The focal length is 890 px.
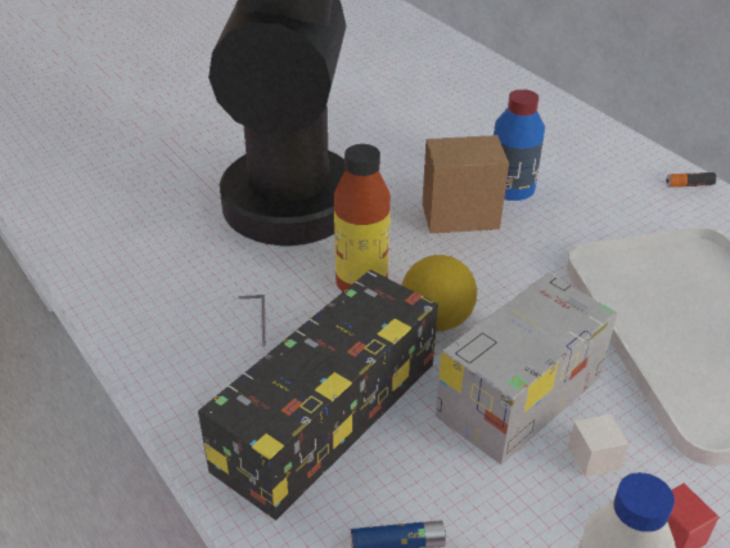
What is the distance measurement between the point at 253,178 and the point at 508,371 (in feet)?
1.162

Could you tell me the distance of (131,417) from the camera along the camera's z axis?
0.709 m

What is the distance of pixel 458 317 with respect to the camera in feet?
2.468

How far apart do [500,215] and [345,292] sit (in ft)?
0.789

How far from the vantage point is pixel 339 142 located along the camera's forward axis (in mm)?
1024

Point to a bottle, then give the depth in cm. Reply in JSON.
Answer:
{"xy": [361, 216], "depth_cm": 75.9}

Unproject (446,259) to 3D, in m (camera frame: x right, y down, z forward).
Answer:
(0.070, -0.013, 0.759)

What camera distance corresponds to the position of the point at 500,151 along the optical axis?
2.831 feet

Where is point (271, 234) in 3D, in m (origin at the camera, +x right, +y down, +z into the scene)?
(-0.091, -0.038, 0.864)

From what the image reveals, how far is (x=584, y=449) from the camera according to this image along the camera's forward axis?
660 mm

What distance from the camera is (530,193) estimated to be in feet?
3.081

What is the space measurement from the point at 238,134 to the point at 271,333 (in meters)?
0.339

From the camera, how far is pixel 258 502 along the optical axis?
2.083 feet

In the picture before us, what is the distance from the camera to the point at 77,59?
1176 millimetres

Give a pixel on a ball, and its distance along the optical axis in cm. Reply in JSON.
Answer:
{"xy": [444, 288], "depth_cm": 74.1}

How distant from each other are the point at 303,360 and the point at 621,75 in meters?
0.806
